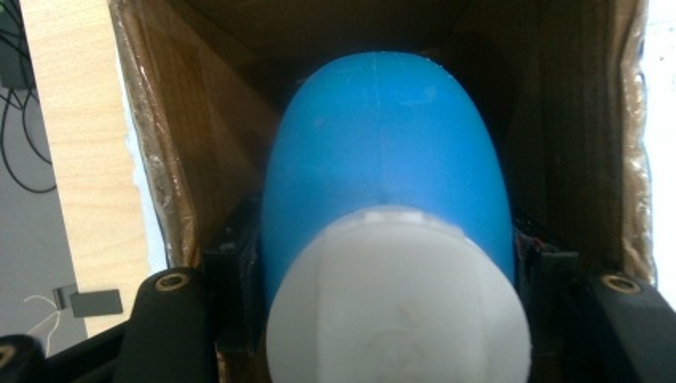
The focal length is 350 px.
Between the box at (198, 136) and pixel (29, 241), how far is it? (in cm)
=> roughly 135.1 cm
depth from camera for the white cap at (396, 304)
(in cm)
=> roughly 5.3 cm
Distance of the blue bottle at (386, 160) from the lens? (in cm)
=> roughly 7.0 cm
